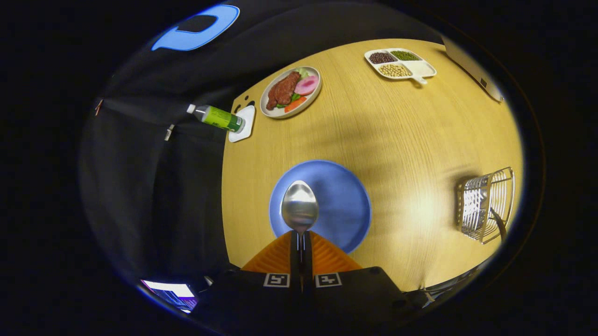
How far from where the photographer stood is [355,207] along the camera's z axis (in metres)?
0.240

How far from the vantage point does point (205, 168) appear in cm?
74.6

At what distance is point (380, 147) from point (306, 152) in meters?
0.152

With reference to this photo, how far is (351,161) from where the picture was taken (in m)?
0.266

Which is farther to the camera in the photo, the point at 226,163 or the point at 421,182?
the point at 226,163

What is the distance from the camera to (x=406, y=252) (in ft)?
0.587

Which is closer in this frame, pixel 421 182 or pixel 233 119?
pixel 421 182

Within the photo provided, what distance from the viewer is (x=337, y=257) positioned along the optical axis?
3.50 inches

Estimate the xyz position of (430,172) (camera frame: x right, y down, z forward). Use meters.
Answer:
(0.206, -0.002, 0.182)

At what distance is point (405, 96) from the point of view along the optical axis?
214mm

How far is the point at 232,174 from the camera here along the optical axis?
47.5cm

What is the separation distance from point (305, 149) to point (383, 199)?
0.198 metres

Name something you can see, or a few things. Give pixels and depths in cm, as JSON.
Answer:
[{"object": "blue plate", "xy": [343, 205], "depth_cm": 25.3}, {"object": "bench", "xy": [397, 135], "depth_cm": 22.4}]

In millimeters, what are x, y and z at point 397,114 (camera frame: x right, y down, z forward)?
(177, -129, 224)

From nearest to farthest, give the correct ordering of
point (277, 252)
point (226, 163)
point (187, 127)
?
point (277, 252)
point (226, 163)
point (187, 127)

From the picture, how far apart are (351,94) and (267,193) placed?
33.4 centimetres

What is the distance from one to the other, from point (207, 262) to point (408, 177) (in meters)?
0.971

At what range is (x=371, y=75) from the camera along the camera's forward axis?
260 mm
